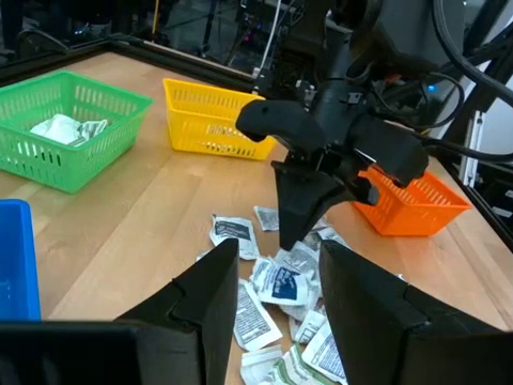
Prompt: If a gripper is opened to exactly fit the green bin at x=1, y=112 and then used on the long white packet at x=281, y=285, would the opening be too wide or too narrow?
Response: Too wide

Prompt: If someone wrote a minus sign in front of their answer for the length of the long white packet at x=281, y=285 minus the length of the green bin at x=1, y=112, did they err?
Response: No

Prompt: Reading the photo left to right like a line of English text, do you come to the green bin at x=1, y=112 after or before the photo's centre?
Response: Before

